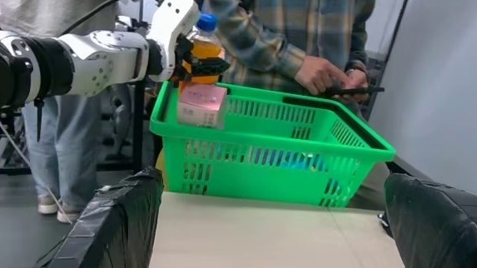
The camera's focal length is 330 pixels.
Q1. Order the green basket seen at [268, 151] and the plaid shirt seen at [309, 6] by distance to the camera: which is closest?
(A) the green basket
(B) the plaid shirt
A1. A

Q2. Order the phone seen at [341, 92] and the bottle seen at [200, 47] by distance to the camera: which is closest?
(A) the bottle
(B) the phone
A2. A

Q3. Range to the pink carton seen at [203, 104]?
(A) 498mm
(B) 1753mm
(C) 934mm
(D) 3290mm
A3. A

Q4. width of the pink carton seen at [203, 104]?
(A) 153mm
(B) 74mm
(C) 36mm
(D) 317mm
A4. B

